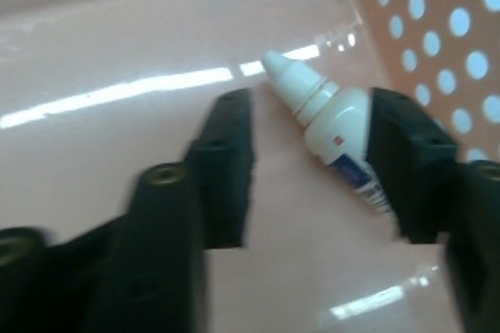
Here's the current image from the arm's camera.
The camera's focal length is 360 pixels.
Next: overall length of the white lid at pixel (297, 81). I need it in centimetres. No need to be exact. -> 3 centimetres.
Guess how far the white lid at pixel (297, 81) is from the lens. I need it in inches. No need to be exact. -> Close to 6 inches.
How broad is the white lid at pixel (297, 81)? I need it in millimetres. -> Just about 16 millimetres.
